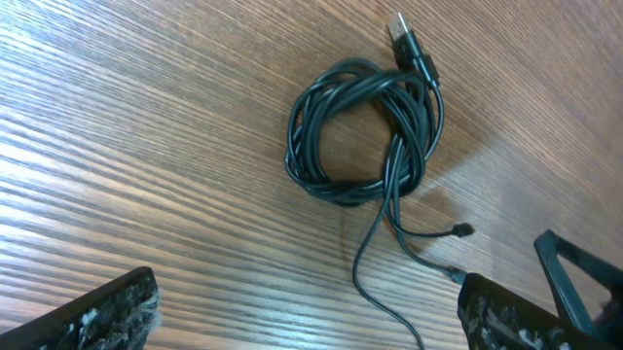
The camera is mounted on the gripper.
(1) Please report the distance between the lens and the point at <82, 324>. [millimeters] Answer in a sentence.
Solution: The distance between the lens and the point at <82, 324> is 65 mm.
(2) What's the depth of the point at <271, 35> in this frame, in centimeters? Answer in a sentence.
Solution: Looking through the camera, the point at <271, 35> is about 17.2 cm away.
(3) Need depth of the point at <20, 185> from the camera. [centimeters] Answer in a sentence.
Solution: The z-distance from the camera to the point at <20, 185> is 14.9 cm.
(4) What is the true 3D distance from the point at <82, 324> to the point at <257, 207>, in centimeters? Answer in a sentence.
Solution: Taking depth into account, the point at <82, 324> and the point at <257, 207> are 13.2 cm apart.
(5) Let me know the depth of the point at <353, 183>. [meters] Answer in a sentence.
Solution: Seen from the camera, the point at <353, 183> lies at a depth of 0.205 m.
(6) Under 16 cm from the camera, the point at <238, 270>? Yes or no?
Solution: no
